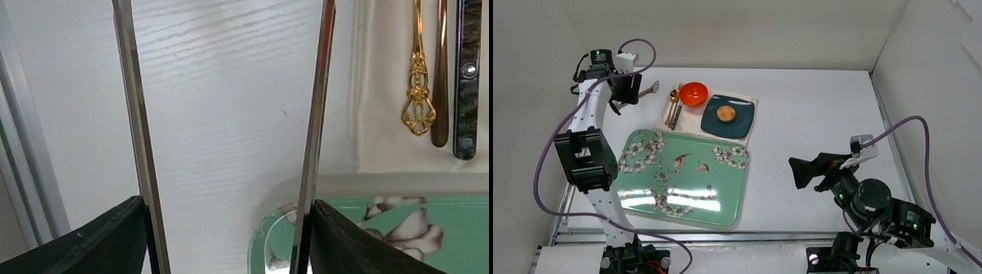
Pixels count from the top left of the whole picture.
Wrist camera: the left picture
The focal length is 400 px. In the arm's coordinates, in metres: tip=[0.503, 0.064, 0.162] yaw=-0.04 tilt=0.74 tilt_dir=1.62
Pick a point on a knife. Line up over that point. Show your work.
Knife: at (468, 43)
Spot straight below the gripper: (250, 156)
Gap right in the picture ≈ 0.136 m
Gap up in the picture ≈ 0.077 m
Picture right, in the arm's axes = (cos(yaw), sin(yaw)) = (cos(-0.04), sin(-0.04)) = (0.999, -0.040)
Picture up, in the arm's axes = (-sin(yaw), cos(yaw)) = (0.040, 0.999)
Move = gap right · picture right + gap up · picture up = 0.136 · (0.999, -0.040) + 0.077 · (0.040, 0.999) = (0.139, 0.071) m
New position = tip + move = (0.503, 0.064) + (0.139, 0.071) = (0.642, 0.135) m
Distance to move = √(0.139² + 0.071²) = 0.156 m
Lined up to begin with (within 0.02 m)? 0.156 ≥ 0.02, so no
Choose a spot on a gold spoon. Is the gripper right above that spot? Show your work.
Gold spoon: at (418, 11)
Spot straight below the gripper: (250, 156)
Gap right in the picture ≈ 0.105 m
Gap up in the picture ≈ 0.096 m
Picture right, in the arm's axes = (cos(yaw), sin(yaw)) = (cos(-0.04), sin(-0.04)) = (0.999, -0.040)
Picture up, in the arm's axes = (-sin(yaw), cos(yaw)) = (0.040, 0.999)
Move = gap right · picture right + gap up · picture up = 0.105 · (0.999, -0.040) + 0.096 · (0.040, 0.999) = (0.109, 0.092) m
New position = tip + move = (0.503, 0.064) + (0.109, 0.092) = (0.612, 0.156) m
Distance to move = √(0.109² + 0.092²) = 0.143 m
Lined up (within 0.02 m)? 0.143 ≥ 0.02, so no
